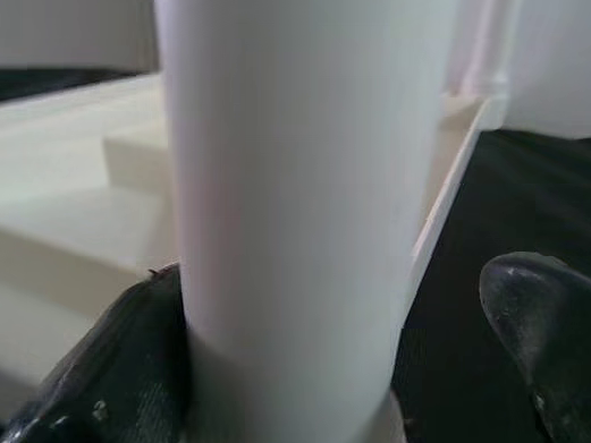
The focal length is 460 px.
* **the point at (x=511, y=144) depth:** 15.6 inches.
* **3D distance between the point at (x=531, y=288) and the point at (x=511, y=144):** 14.1 inches.
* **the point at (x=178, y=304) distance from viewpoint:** 2.9 inches.
